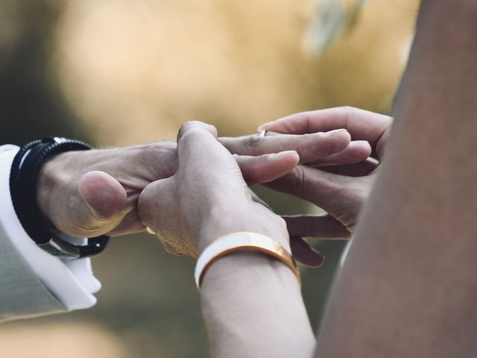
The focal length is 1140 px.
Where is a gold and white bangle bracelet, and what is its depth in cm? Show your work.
Position in the image: (242, 245)
Edge pixels: (199, 256), (289, 252)
Size in the image = sqrt((289 - 199)^2 + (256 - 252)^2) = 90 px
Real size: about 5.2 cm
Depth = focal length * real size / size in the image = 1140 * 5.2 / 90 = 65.9 cm
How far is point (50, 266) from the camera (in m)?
0.980
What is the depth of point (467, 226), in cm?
55.1
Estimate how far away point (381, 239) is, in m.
0.563
